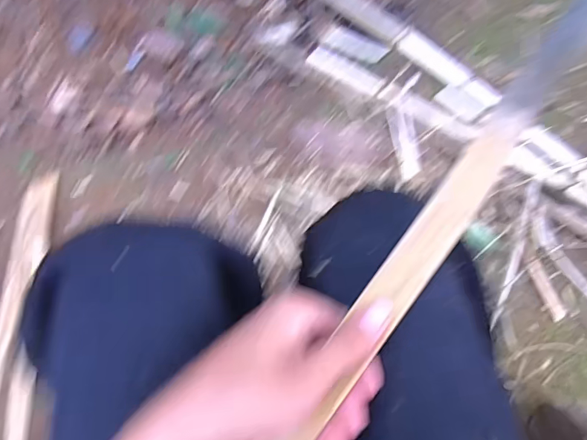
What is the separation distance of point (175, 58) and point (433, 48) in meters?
0.547

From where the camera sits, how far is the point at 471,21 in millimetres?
917

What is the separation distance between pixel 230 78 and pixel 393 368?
831 millimetres

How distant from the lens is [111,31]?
0.983 metres

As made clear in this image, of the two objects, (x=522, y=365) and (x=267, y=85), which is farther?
(x=267, y=85)

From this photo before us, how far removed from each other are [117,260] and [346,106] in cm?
68.0

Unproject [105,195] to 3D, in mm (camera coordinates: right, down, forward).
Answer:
(-340, -45, 831)

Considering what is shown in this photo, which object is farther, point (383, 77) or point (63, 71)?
point (63, 71)

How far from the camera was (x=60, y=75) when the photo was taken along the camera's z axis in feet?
3.222

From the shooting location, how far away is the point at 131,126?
92.3cm

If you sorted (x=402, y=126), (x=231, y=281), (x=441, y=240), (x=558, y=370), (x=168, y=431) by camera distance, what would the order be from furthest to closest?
(x=402, y=126) → (x=558, y=370) → (x=231, y=281) → (x=441, y=240) → (x=168, y=431)

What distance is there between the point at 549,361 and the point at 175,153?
778 millimetres

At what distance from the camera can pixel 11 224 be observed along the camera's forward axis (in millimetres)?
800

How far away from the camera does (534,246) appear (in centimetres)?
76.7

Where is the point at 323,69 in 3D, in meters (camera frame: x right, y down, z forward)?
(0.063, -0.308, 0.895)

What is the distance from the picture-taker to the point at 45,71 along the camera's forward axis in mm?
988

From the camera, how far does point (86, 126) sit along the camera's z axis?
0.934m

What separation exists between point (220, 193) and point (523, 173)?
1.844ft

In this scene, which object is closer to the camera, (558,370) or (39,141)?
(558,370)

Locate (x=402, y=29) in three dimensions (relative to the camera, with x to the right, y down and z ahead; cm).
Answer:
(23.3, -40.5, 91.3)

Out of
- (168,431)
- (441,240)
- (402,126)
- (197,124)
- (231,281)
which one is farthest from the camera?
(197,124)

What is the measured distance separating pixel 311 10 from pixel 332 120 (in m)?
0.292

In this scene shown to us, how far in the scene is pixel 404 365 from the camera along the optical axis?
10.36 inches
